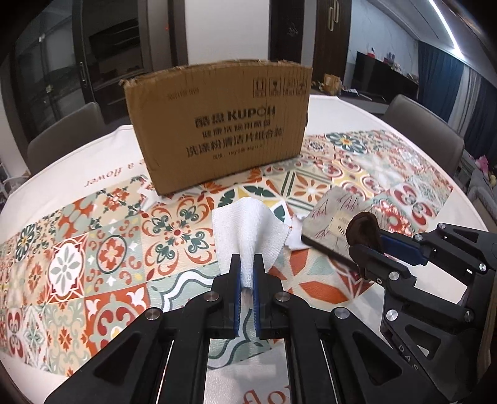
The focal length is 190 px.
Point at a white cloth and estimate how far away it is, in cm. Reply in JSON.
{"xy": [245, 227], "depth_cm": 13.3}
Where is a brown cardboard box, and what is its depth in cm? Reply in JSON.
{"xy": [204, 122], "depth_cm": 19.2}
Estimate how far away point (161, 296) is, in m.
0.157
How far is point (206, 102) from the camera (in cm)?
17.6
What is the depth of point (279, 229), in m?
0.147
